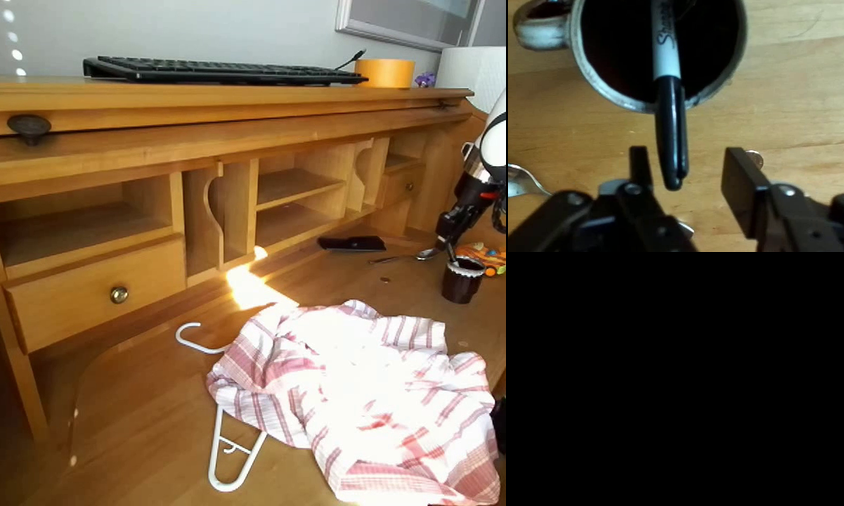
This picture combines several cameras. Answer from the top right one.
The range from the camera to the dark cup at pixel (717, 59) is 0.18 m.
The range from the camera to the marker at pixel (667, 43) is 0.18 m.
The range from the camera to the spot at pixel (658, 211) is 0.11 m.
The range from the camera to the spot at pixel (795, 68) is 0.27 m.
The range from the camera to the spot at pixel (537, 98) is 0.27 m.
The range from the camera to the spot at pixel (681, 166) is 0.16 m.
